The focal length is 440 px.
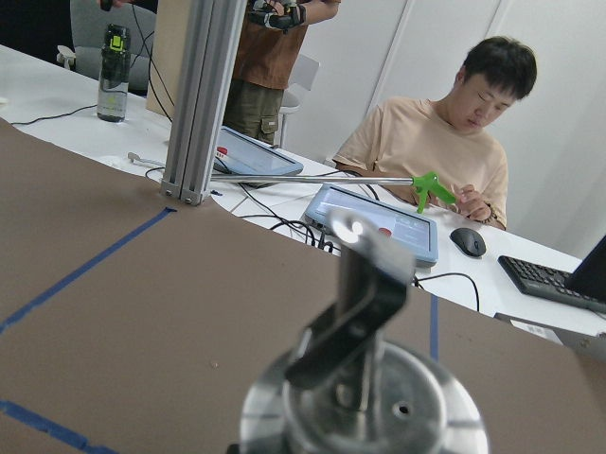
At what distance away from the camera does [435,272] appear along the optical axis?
914mm

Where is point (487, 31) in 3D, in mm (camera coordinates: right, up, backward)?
(901, 956, -2153)

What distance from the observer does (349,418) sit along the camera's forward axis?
19.2 cm

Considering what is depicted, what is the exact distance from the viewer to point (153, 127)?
1197mm

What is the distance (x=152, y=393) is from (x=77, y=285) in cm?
15.9

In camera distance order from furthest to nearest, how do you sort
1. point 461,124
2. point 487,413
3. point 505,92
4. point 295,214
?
1. point 461,124
2. point 505,92
3. point 295,214
4. point 487,413

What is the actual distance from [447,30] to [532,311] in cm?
175.7

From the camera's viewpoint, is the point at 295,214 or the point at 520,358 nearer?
the point at 520,358

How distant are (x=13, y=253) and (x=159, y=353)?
0.20m

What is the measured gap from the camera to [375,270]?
0.17 meters

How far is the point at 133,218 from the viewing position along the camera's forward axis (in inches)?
23.05

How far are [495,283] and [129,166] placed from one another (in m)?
0.83

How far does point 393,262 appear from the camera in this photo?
0.579 feet

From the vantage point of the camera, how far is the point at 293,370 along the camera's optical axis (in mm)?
198

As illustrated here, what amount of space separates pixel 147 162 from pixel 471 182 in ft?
3.12

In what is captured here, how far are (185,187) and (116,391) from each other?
341mm

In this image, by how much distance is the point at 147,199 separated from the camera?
63.7 cm

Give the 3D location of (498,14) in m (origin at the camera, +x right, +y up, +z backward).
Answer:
(0.937, 1.019, -2.107)

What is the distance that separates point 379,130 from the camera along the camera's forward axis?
54.47 inches

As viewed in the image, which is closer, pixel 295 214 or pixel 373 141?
pixel 295 214

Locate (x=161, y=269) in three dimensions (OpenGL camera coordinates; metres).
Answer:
(-0.167, -0.051, -0.511)

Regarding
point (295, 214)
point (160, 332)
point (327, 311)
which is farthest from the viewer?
point (295, 214)

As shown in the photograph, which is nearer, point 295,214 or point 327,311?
point 327,311
